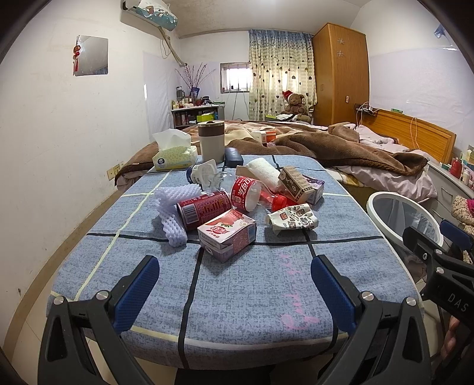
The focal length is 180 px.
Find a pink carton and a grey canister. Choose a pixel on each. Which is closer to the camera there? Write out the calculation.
Pink carton: pixel (226, 237), depth ≈ 22.7 cm
Grey canister: pixel (210, 142), depth ≈ 53.2 cm
Depths: 22.7 < 53.2
Closer to the camera: pink carton
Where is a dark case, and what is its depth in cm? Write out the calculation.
Location: (233, 156)
Edges: (224, 157), (242, 157)
Size in the image = 242 − 224 = 18 px
Actual size ≈ 5.6 cm
Distance = focal length × actual size / size in the image = 180 × 5.6 / 18 = 56.0 cm
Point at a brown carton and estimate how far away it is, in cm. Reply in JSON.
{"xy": [296, 184], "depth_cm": 31.7}
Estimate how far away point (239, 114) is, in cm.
262.2
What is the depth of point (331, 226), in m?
0.29
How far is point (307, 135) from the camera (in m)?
0.85
